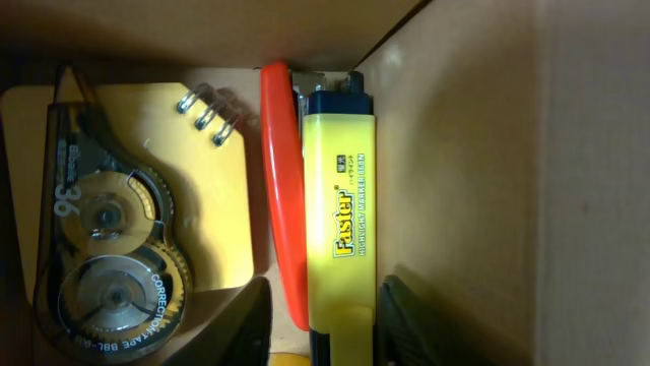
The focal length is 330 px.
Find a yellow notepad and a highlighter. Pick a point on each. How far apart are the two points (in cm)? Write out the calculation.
Yellow notepad: at (201, 168), depth ~ 12.2 cm
Highlighter: at (339, 120), depth ~ 11.2 cm
Gap across the image ~ 5.3 cm
Depth gap = 12.2 - 11.2 = 1.0 cm
Straight-line distance = sqrt(gap across the image**2 + depth gap**2) = sqrt(5.3**2 + 1.0**2) = 5.4 cm
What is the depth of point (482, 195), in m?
0.07
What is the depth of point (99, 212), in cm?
10.7
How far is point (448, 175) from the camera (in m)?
0.08
